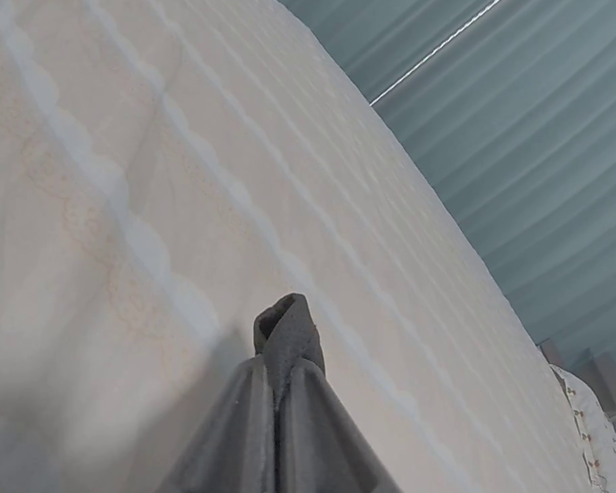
The spot at pixel [182, 341] is less than 30 centimetres from camera, true? Format: JSON
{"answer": true}
So how far is the spot at pixel [250, 267] from the spot at pixel [546, 151], in cm? Format: JSON
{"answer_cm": 142.6}
Pick the farther one: the spot at pixel [119, 289] or the spot at pixel [552, 77]. Format: JSON
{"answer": "spot at pixel [552, 77]"}
Check whether the distance from the camera to the spot at pixel [250, 267] exceeds 40 centimetres. Format: JSON
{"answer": false}
Determine whether the spot at pixel [90, 222] is positioned at a distance of less than 8 centimetres from the camera. Format: JSON
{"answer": false}
How far from the spot at pixel [119, 289] is the spot at pixel [90, 222], in cm? Format: JSON
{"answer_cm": 2.6}
What distance is there between the spot at pixel [541, 250] and the spot at pixel [552, 77], in cm? Format: JSON
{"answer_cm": 68.0}
